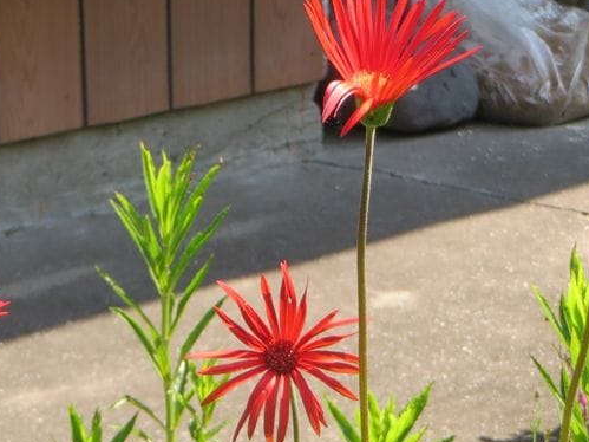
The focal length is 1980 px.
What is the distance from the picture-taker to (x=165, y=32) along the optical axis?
630cm

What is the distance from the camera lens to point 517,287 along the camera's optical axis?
549 cm

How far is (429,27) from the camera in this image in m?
1.56

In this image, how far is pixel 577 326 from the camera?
256cm

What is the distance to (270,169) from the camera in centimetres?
668

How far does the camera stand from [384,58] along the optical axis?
1.52m

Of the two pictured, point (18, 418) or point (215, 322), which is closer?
point (18, 418)

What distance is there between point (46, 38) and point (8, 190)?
48 centimetres

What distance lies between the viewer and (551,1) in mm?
7950

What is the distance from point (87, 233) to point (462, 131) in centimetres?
174

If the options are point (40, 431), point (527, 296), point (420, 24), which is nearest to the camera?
point (420, 24)

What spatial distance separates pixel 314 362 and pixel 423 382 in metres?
3.21

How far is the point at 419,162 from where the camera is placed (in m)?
6.76

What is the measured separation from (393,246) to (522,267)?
1.34 ft

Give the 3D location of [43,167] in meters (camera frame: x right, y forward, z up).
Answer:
(-0.78, 6.09, 0.17)

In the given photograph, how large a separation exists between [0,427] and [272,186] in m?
2.14

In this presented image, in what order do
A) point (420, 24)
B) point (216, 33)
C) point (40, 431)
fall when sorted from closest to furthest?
point (420, 24) < point (40, 431) < point (216, 33)

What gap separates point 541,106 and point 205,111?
1.44 metres

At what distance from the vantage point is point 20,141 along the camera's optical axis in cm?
600

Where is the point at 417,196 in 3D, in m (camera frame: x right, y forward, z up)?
(0.39, 6.35, 0.08)

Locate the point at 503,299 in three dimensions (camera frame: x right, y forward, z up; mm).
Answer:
(565, 5382, -213)
